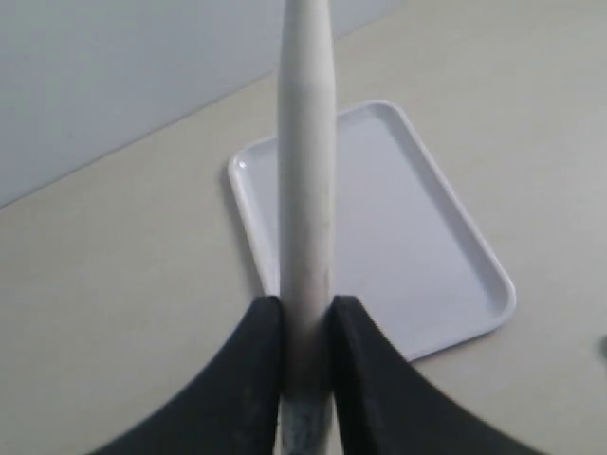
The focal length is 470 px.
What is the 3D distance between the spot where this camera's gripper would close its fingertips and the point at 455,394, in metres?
0.283

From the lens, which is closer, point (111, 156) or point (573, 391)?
point (573, 391)

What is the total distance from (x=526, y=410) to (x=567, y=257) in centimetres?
13.3

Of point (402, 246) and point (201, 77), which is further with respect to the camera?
point (201, 77)

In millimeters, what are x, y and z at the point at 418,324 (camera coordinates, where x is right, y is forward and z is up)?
(95, 381, -96)

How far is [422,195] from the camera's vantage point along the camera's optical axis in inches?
17.45

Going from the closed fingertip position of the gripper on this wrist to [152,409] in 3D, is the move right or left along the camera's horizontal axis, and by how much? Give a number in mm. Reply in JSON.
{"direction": "left", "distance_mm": 123}

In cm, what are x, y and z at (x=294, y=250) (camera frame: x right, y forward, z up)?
(-0.2, 10.5, -1.0)

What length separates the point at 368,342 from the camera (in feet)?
0.298

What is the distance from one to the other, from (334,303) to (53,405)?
390 millimetres

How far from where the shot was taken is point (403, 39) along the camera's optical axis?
561mm

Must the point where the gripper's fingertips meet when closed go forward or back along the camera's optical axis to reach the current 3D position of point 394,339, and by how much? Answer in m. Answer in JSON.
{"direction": "forward", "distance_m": 0.258}

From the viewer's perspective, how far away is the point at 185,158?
20.26 inches

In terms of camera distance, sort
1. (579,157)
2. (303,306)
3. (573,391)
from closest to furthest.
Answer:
1. (303,306)
2. (573,391)
3. (579,157)

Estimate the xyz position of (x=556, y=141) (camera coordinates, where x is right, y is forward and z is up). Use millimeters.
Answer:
(246, 456, 63)

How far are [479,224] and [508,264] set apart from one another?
0.143 feet

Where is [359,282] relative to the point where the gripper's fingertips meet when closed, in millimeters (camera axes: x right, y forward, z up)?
(49, 289, -34)

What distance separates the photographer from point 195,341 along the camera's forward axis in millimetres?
406

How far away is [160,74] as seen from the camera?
0.487m

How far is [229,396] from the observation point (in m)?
0.073

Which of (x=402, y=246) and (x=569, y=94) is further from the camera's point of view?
(x=569, y=94)

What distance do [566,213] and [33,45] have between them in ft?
1.594

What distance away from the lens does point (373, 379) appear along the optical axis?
7.8 centimetres

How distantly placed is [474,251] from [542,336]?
8.3 centimetres

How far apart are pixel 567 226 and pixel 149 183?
1.341ft

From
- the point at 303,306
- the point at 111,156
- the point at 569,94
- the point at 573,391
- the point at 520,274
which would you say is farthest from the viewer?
the point at 111,156

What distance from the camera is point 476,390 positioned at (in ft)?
1.158
